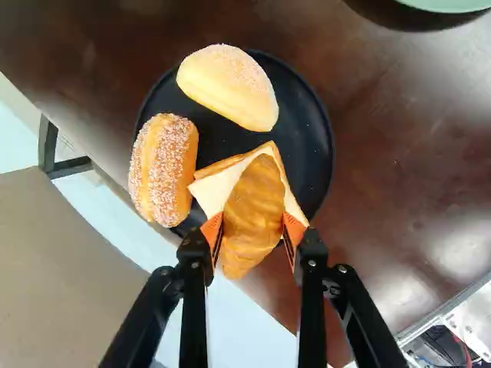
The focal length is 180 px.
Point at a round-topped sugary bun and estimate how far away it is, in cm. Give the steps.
Position in the image: (219, 76)
Edges: (185, 58), (277, 107)
Size in pixels = √((277 - 185)² + (107 - 58)²) = 104 px
Real size ≈ 10.0 cm
Distance = focal length · real size / size in pixels = 180 · 10.0 / 104 = 17.3 cm
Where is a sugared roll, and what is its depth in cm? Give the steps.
Position in the image: (163, 165)
Edges: (156, 220), (169, 113)
Size in pixels = √((169 - 156)² + (220 - 113)²) = 108 px
Real size ≈ 12.1 cm
Distance = focal length · real size / size in pixels = 180 · 12.1 / 108 = 20.2 cm
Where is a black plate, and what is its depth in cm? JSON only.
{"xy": [301, 133], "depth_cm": 21.9}
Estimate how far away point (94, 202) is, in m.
1.099
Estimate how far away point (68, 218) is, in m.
0.403
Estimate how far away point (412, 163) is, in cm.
21.9
